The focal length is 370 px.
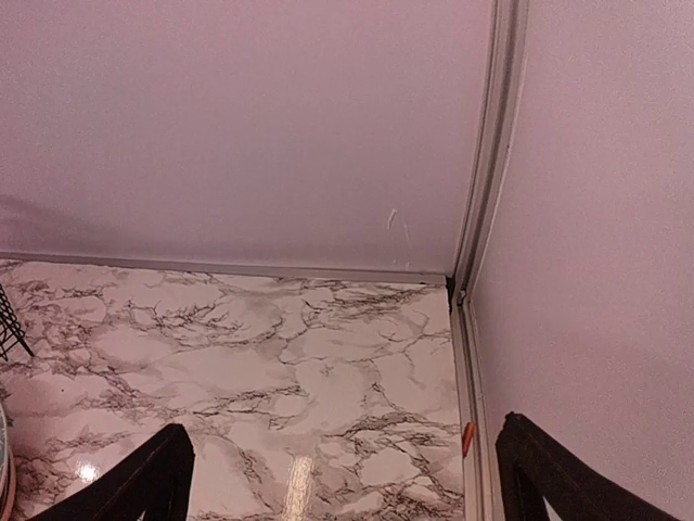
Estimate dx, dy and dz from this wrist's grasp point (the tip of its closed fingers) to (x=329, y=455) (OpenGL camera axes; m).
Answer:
(-0.012, -0.146, -0.245)

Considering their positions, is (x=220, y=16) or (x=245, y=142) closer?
(x=220, y=16)

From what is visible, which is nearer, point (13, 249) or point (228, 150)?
point (228, 150)

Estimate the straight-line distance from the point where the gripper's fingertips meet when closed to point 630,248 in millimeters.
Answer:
193

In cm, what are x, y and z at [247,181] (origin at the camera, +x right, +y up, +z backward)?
(-12.0, 10.0, -47.8)

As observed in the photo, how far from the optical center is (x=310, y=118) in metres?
0.415

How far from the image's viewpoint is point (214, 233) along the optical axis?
0.542 meters

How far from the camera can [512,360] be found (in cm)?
34.8

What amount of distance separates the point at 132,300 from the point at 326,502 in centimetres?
40.2

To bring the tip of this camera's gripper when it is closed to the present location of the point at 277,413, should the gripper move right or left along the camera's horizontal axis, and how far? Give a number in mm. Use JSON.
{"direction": "left", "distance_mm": 69}

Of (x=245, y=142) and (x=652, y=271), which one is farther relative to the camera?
(x=245, y=142)

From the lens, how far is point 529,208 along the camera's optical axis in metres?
0.329

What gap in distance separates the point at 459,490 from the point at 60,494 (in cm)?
43.0

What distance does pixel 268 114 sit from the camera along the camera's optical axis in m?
0.416

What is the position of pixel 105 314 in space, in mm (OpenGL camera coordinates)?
(-351, -85, -485)

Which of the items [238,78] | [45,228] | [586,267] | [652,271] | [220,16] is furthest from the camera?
[45,228]

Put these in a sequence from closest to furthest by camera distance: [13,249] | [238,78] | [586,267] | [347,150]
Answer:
[586,267], [238,78], [347,150], [13,249]

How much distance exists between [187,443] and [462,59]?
411 millimetres

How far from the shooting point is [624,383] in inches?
6.50

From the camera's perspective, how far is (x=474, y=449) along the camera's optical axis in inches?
13.25

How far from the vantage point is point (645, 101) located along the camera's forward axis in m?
0.146

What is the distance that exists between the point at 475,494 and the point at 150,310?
476mm

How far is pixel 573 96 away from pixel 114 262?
686mm

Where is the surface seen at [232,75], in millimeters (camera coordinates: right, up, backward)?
(-122, 210, -385)

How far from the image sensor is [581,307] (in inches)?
8.94

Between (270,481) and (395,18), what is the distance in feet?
1.580

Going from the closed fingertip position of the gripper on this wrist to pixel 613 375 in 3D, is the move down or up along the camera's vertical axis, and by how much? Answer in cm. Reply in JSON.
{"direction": "down", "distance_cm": 2.0}
